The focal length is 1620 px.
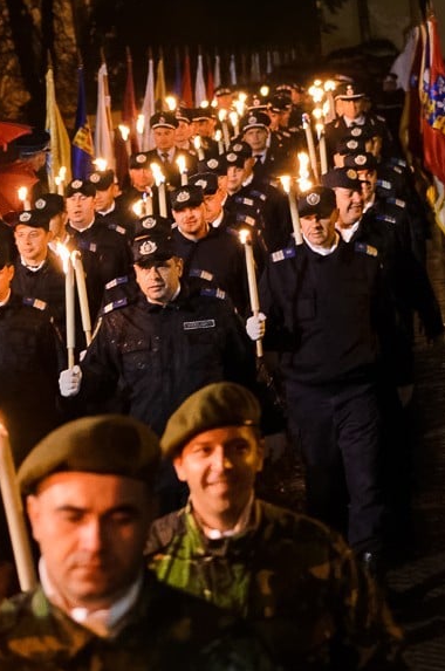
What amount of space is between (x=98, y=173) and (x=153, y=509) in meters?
9.21

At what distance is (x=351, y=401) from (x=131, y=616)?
15.8ft

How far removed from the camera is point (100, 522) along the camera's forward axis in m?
3.14

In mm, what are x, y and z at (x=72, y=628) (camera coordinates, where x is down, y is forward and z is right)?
(538, 3007, -277)

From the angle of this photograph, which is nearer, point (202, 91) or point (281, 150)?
point (281, 150)

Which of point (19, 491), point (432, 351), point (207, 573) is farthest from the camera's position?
point (432, 351)

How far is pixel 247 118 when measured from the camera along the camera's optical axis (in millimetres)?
15826

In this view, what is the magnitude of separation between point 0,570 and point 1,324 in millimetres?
5279

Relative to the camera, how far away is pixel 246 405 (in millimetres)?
4256

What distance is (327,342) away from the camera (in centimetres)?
791

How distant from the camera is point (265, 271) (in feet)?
27.0

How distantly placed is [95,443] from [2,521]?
185 inches

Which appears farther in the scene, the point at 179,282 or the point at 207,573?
the point at 179,282

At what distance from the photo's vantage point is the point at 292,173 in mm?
14820

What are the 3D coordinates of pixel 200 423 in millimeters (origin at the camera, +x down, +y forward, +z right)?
(225, 4179, -56)

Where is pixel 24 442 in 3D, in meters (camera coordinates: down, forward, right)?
(0.55, 8.33, -1.02)

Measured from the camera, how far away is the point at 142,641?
305cm

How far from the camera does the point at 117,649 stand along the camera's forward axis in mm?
3019

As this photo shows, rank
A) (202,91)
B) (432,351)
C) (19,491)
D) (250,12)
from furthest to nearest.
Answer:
(250,12) → (202,91) → (432,351) → (19,491)

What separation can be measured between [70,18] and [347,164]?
2881cm

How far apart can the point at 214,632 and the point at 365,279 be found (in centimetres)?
508

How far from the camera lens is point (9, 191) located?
14347 mm

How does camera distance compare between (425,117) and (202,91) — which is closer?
(425,117)
